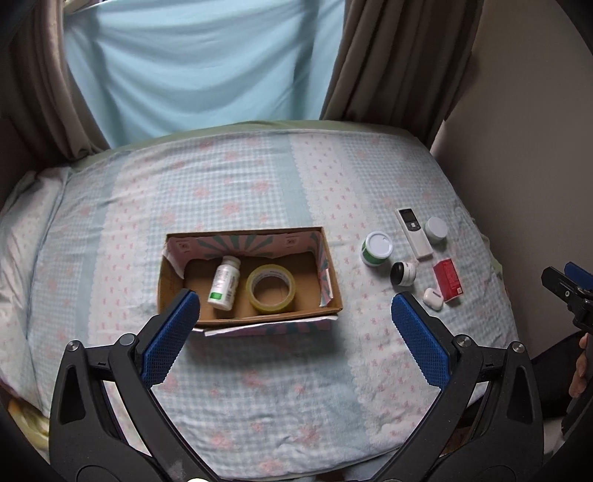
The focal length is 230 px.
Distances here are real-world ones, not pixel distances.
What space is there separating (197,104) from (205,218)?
2.105ft

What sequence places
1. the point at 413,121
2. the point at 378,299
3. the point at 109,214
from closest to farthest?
the point at 378,299, the point at 109,214, the point at 413,121

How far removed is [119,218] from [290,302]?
52.9 cm

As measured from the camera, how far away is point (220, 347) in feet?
1.249

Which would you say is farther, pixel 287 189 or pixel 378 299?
pixel 287 189

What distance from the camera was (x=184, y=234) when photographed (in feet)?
1.331

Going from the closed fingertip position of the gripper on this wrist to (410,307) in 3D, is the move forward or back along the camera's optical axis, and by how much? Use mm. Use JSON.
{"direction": "back", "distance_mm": 41}

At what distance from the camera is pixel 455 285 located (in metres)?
0.452

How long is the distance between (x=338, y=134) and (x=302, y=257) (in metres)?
0.504

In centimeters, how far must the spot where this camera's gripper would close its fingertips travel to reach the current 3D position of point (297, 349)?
33.2

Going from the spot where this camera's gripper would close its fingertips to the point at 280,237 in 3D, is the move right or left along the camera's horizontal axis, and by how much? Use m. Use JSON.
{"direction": "left", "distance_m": 0.030}

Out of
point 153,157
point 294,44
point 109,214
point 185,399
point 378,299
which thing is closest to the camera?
point 185,399

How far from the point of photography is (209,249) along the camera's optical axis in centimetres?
44.8

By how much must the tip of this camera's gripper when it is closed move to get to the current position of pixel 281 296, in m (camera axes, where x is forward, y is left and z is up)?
(0.325, 0.029, -0.106)

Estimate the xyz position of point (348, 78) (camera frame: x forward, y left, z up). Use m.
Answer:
(0.714, -0.199, 0.568)

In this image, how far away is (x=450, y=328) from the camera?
420mm

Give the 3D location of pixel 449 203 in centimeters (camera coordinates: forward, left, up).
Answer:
(64.7, -52.4, 8.4)

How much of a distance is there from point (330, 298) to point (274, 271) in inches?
5.17

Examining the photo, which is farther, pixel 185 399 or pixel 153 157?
pixel 153 157

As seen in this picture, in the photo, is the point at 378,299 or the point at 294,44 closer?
the point at 378,299

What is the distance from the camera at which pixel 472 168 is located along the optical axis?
73.5cm

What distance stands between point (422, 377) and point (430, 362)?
46.0 centimetres

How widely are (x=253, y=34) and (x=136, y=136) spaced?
2.386ft

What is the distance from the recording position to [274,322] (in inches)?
13.32

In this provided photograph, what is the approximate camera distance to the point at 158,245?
1.589ft

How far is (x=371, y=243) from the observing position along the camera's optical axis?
49.2 centimetres

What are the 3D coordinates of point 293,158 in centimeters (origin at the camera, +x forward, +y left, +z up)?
(68.3, 0.7, 21.4)
